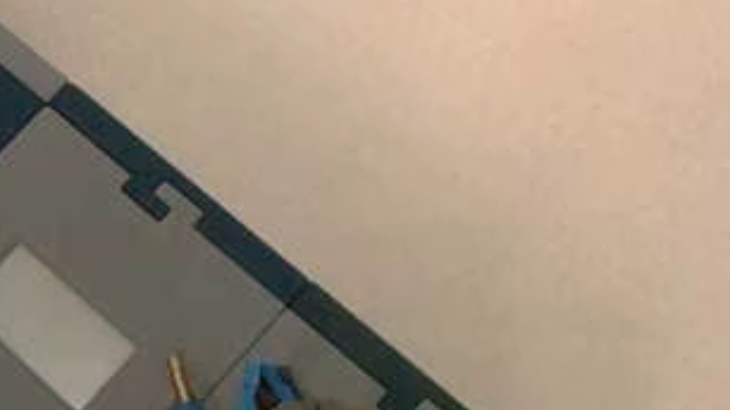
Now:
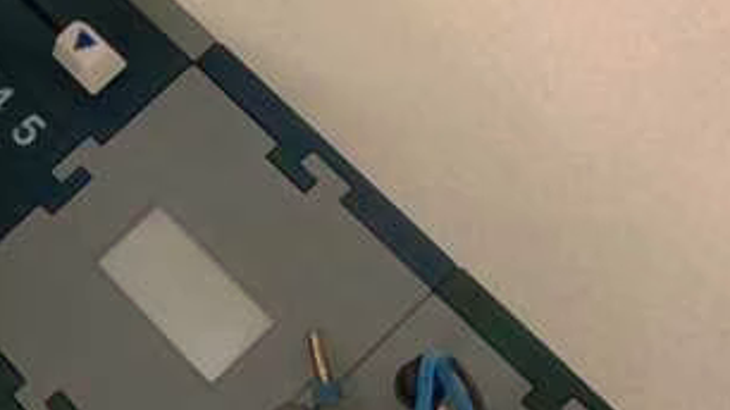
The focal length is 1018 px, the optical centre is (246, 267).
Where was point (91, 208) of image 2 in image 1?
out of view
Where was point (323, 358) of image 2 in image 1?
[183, 380]
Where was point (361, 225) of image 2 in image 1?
[214, 247]
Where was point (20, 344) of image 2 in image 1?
out of view
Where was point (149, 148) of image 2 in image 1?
[7, 189]
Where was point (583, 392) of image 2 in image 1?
[436, 392]
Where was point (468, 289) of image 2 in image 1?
[321, 302]
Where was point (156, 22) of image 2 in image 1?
[8, 68]
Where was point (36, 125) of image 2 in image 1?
out of view
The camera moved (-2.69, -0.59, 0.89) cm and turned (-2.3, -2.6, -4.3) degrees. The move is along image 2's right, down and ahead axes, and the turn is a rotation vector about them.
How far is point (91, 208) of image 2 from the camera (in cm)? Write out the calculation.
Match in image 1: out of view, so can't triangulate
Depth ≈ 29.5 cm
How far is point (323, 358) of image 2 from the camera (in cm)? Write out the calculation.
Match in image 1: (183, 380)
Lens distortion: small
Corrected for the turn = (183, 380) rotated by (2.3, 2.6, 4.3) degrees = (223, 335)
Parallax in x = 223 - 323 = -100 px
Pixels from centre = 223 - 246 = -23 px
Depth = (focal length × move right - pixels from centre × move ahead) / parallax = (1018 × (-2.69) - (-23) × 0.89) / (-100) = (-2738.42 - (-20.47)) / (-100) = -2717.95 / (-100) = 27.2 cm
